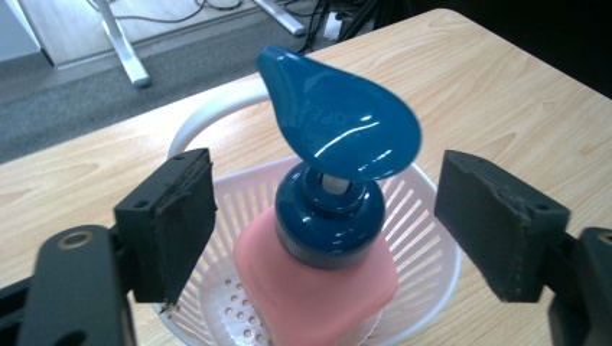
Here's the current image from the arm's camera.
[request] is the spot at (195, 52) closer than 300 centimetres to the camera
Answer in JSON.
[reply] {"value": true}
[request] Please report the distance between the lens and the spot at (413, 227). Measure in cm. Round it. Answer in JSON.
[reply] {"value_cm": 17}
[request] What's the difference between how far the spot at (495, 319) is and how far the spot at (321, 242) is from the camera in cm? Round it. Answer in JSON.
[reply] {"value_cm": 11}
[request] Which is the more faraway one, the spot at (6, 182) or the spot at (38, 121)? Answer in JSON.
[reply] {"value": "spot at (38, 121)"}
